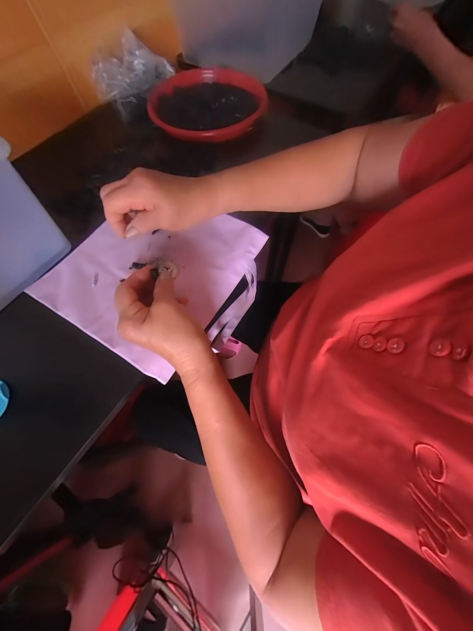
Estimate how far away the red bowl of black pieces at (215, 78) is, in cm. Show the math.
Endpoints: (147, 105), (268, 105)
True size ≈ 25.4 cm
Apparent size = 268 − 147 = 121 px
Focal length ≈ 230 px
Depth = focal length × true size / apparent size = 230 × 25.4 / 121 = 48.3 cm
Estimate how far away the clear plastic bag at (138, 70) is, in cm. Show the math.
Endpoints: (152, 51), (103, 101)
True size ≈ 14.6 cm
Apparent size = √((152 − 103)² + (101 − 51)²) = 70 px
Depth = focal length × true size / apparent size = 230 × 14.6 / 70 = 48.0 cm
